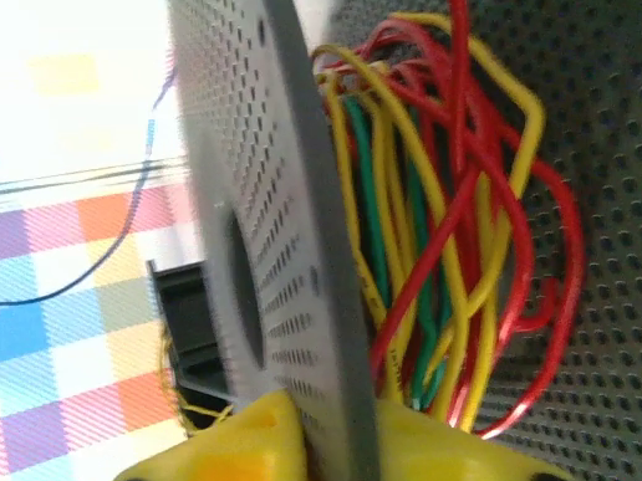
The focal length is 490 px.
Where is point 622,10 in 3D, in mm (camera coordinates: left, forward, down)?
(-61, 96, -46)

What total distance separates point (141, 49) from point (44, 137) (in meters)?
0.252

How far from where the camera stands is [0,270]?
0.853m

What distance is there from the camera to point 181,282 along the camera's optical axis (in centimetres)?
46.3

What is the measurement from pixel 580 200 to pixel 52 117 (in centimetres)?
80.6

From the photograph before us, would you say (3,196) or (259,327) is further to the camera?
(3,196)

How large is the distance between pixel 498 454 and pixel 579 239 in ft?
0.225

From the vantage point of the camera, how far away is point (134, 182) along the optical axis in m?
0.970

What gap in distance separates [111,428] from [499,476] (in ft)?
2.925

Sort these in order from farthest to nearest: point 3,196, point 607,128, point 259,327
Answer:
point 3,196, point 259,327, point 607,128

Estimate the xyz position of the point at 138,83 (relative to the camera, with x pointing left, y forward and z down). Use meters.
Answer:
(0.271, 0.731, -0.234)

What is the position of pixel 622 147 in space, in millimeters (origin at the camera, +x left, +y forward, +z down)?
(-65, 103, -20)

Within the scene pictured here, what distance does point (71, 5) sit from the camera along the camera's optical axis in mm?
564

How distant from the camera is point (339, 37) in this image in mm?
203

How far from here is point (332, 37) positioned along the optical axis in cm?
20.8

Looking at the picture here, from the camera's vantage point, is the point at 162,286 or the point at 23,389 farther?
the point at 23,389

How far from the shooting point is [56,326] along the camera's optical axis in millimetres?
849

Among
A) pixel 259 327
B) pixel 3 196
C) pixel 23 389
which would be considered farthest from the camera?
pixel 3 196

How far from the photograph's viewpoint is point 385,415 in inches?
3.19

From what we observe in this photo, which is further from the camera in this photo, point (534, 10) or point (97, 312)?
point (97, 312)

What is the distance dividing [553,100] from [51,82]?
72.7cm

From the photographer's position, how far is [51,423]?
0.800m
